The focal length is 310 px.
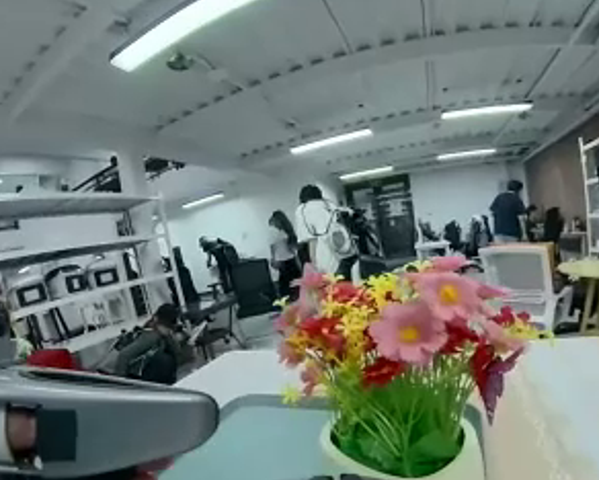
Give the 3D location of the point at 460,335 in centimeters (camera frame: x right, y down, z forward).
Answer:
(7.4, 4.1, 12.6)

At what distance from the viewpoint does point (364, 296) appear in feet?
0.656

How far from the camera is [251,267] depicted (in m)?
3.690

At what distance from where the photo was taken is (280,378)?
1.642ft

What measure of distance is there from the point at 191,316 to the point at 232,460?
97.61 inches

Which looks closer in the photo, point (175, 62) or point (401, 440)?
point (401, 440)

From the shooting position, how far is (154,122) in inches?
150.86

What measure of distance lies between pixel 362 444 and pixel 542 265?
1.889m

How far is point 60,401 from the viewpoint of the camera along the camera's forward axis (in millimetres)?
85

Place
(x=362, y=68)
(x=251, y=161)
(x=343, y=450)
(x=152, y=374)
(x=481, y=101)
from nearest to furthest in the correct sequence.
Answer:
(x=343, y=450)
(x=152, y=374)
(x=362, y=68)
(x=481, y=101)
(x=251, y=161)

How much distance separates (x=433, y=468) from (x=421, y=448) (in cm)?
1.6

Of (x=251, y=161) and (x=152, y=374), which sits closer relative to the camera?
(x=152, y=374)

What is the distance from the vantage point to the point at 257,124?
4.565m

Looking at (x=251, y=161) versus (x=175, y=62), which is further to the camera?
(x=251, y=161)

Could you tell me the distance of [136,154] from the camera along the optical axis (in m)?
3.793

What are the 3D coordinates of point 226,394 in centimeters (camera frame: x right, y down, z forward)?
(-12.8, 25.0, 46.9)

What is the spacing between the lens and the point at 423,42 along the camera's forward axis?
2.804 meters

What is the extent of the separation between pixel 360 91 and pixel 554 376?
4273 millimetres

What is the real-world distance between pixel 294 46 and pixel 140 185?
7.604 ft

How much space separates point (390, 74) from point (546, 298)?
316.0 centimetres

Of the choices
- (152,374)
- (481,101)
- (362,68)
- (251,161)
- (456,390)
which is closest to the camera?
(456,390)

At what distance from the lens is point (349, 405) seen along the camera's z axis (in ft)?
0.547

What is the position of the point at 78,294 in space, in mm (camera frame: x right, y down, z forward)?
(-1836, 353, 2334)
